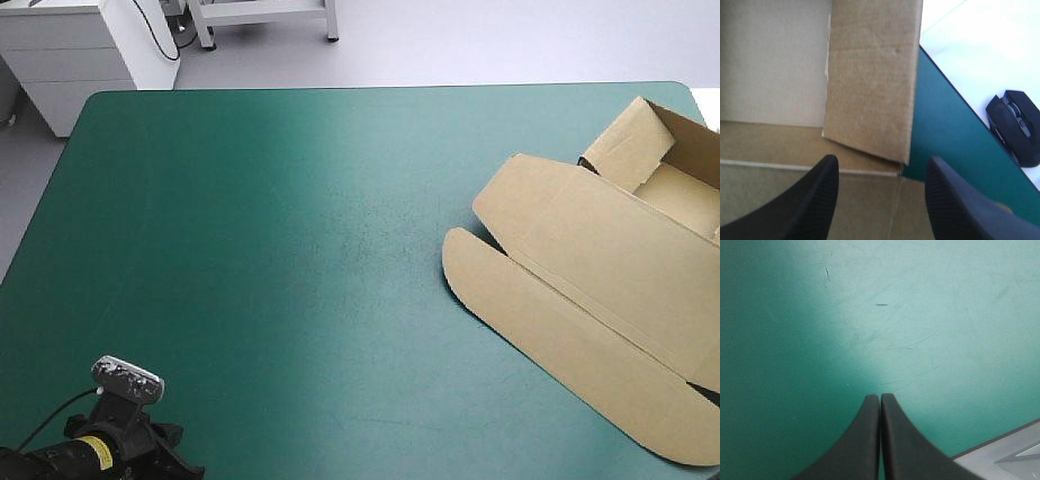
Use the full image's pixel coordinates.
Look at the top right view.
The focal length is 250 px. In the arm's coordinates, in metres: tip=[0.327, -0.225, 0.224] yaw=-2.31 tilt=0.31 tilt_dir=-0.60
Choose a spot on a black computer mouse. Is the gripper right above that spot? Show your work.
Black computer mouse: pixel (1015, 127)
Spot straight below the gripper: (886, 130)
Error right in the image: about 0.159 m
Error up in the image: about 0.002 m
Image right, in the arm's axes = (cos(yaw), sin(yaw)) = (cos(-2.31), sin(-2.31)) = (-0.674, -0.739)
Image up, in the arm's axes = (-sin(yaw), cos(yaw)) = (0.739, -0.674)
Move = error right * image right + error up * image up = 0.159 * (-0.674, -0.739) + 0.002 * (0.739, -0.674) = (-0.106, -0.119) m
New position = tip + move = (0.327, -0.225) + (-0.106, -0.119) = (0.221, -0.344) m
Length of the move = sqrt((-0.106)^2 + (-0.119)^2) = 0.159 m
Lined up (within 0.02 m)? 0.159 >= 0.02, so no
